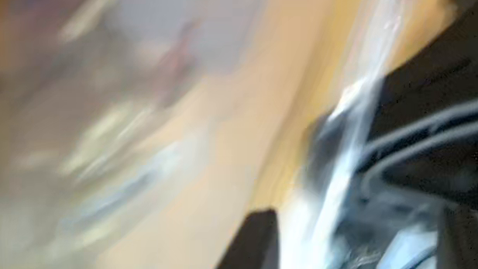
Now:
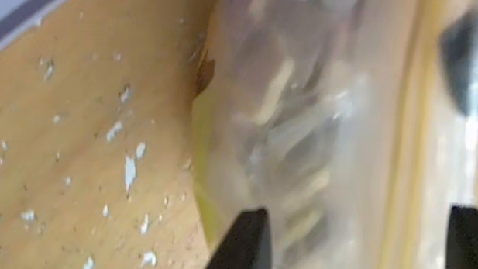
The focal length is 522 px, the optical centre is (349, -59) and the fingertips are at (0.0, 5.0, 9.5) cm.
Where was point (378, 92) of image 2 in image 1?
[214, 158]
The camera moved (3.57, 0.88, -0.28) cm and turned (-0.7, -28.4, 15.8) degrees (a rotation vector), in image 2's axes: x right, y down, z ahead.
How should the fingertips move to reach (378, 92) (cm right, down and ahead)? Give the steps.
In image 1: (214, 158)
Lens distortion: small
With the camera's turn undone = (214, 158) rotated by (0.7, 28.4, -15.8) degrees = (541, 148)
Disparity in x = 541 − 378 = 163 px
Pixels from centre = 541 − 349 = 192 px
Depth = (focal length × move right − pixels from centre × move ahead) / disparity = (522 × 3.57 − 192 × (-0.28)) / 163 = (1863.54 − (-53.76)) / 163 = 1917.3 / 163 = 11.8 cm
Right of the camera ≈ 0.6 cm
Down from the camera ≈ 3.2 cm
From the fingertips = (right, down, depth) − fingertips = (0.6, 3.2, 11.8) − (0.0, 5.0, 9.5) = (0.6, -1.8, 2.3) cm
Between the fingers? no
